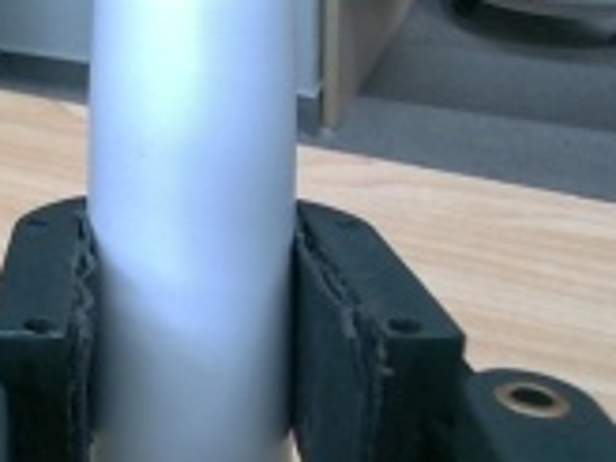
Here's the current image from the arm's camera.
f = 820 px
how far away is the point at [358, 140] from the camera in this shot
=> 153.5 cm
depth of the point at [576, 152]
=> 150.5 cm
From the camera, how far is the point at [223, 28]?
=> 8.9 cm
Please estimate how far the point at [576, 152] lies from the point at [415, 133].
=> 26.0 cm
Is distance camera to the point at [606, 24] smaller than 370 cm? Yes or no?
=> yes
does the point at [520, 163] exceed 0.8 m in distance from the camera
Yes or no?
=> yes
